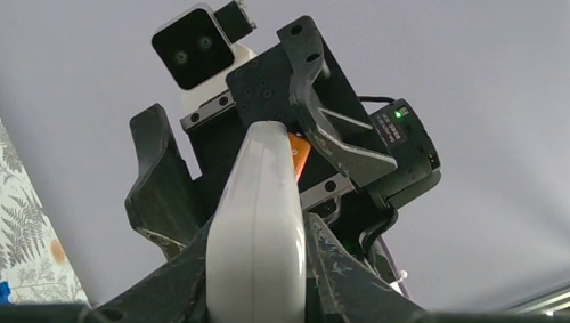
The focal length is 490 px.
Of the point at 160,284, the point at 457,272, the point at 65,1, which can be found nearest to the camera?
the point at 160,284

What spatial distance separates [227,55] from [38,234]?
0.568m

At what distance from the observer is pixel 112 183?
2.655 feet

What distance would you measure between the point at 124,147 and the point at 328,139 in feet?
2.219

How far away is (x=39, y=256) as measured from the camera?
712 mm

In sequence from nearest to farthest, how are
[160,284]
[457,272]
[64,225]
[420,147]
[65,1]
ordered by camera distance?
1. [160,284]
2. [420,147]
3. [65,1]
4. [64,225]
5. [457,272]

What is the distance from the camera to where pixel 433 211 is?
88.4cm

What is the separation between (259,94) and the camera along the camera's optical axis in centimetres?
27.3

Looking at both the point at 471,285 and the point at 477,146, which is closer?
the point at 477,146

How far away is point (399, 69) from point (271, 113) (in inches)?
23.76

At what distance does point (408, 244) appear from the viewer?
89.3cm

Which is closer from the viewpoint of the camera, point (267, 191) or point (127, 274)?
point (267, 191)

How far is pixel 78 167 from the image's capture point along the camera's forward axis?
797 mm

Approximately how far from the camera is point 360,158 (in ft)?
0.677

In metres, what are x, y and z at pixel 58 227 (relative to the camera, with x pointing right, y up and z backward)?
(-0.380, -0.111, -0.812)

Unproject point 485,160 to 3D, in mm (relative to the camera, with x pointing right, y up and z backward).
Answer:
(353, 2, -870)

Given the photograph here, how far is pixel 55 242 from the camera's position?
773mm

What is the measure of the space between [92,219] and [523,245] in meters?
0.777

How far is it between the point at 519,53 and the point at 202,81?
69.9cm

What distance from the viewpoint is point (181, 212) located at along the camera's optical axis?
0.730 ft

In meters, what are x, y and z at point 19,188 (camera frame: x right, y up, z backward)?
(-0.399, -0.041, -0.726)

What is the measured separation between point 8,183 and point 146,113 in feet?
1.717
